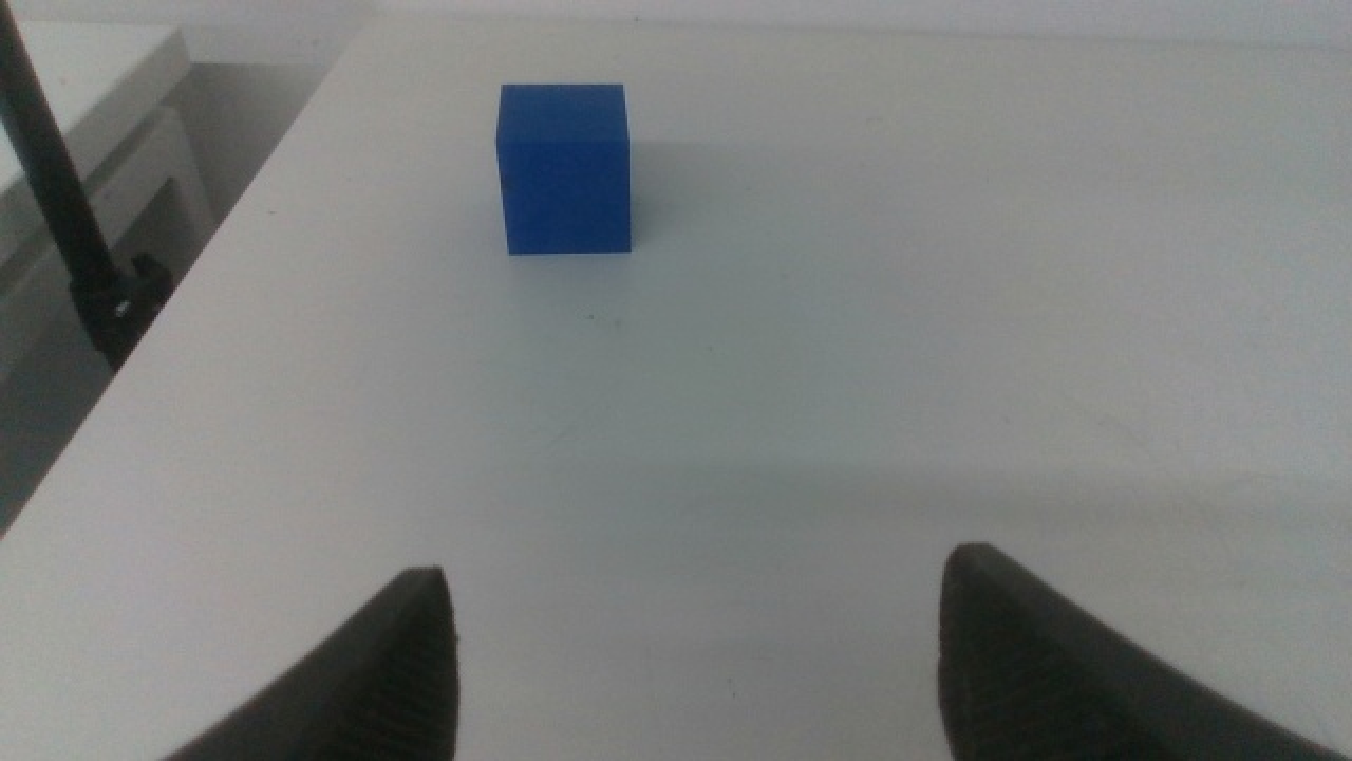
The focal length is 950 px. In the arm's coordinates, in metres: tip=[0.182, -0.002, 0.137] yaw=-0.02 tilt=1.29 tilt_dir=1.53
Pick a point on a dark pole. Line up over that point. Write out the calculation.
Dark pole: pixel (119, 299)
Spot straight below the gripper: below the image
Offset right in the image ≈ -0.261 m
Offset up in the image ≈ 0.315 m
Image right, in the arm's axes = (cos(yaw), sin(yaw)) = (cos(-0.02), sin(-0.02)) = (1.000, -0.020)
Image up, in the arm's axes = (-sin(yaw), cos(yaw)) = (0.020, 1.000)
Move = offset right × image right + offset up × image up = -0.261 × (1.000, -0.020) + 0.315 × (0.020, 1.000) = (-0.255, 0.320) m
New position = tip + move = (0.182, -0.002) + (-0.255, 0.320) = (-0.073, 0.318) m
Length of the move = √((-0.255)² + 0.320²) = 0.409 m
Lined up before the move (within 0.02 m)? 0.409 ≥ 0.02, so no
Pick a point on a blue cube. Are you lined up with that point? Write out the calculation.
Blue cube: pixel (560, 119)
Spot straight below the gripper: below the image
Offset right in the image ≈ -0.045 m
Offset up in the image ≈ 0.284 m
Image right, in the arm's axes = (cos(yaw), sin(yaw)) = (cos(-0.02), sin(-0.02)) = (1.000, -0.020)
Image up, in the arm's axes = (-sin(yaw), cos(yaw)) = (0.020, 1.000)
Move = offset right × image right + offset up × image up = -0.045 × (1.000, -0.020) + 0.284 × (0.020, 1.000) = (-0.039, 0.285) m
New position = tip + move = (0.182, -0.002) + (-0.039, 0.285) = (0.143, 0.283) m
Length of the move = √((-0.039)² + 0.285²) = 0.288 m
Lined up (within 0.02 m)? 0.288 ≥ 0.02, so no
